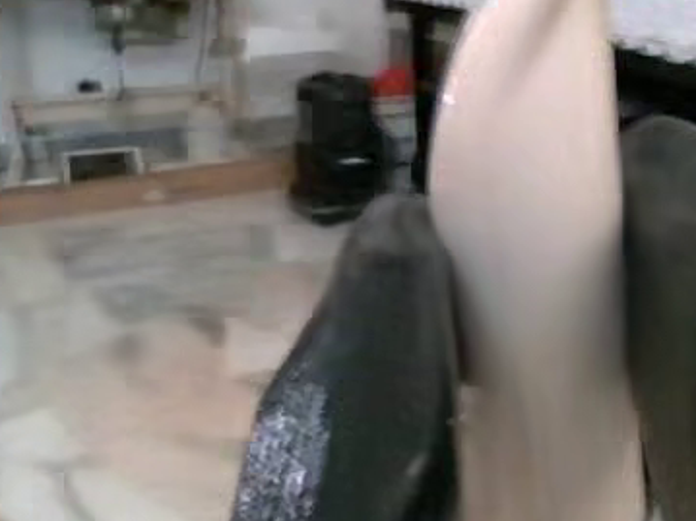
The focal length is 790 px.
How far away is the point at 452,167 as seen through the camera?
0.259ft

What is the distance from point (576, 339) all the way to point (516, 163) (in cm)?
2.1

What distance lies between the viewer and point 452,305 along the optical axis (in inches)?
3.35

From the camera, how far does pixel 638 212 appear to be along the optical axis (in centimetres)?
7.6

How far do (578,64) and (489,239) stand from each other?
0.02 metres

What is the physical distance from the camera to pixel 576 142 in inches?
2.91

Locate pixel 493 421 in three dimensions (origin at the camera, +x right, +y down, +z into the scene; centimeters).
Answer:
(1.7, 1.9, 9.1)

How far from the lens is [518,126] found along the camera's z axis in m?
0.07

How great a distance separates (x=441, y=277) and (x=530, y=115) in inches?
0.71

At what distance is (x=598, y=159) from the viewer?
75mm

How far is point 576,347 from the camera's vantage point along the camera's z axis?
0.271 ft

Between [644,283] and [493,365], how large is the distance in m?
0.02

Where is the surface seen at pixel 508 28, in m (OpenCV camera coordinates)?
(0.015, -0.022, 0.070)

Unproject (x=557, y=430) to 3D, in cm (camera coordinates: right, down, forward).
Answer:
(2.4, 1.9, 8.9)

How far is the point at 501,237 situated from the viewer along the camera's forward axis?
0.256ft

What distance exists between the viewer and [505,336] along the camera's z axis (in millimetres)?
83
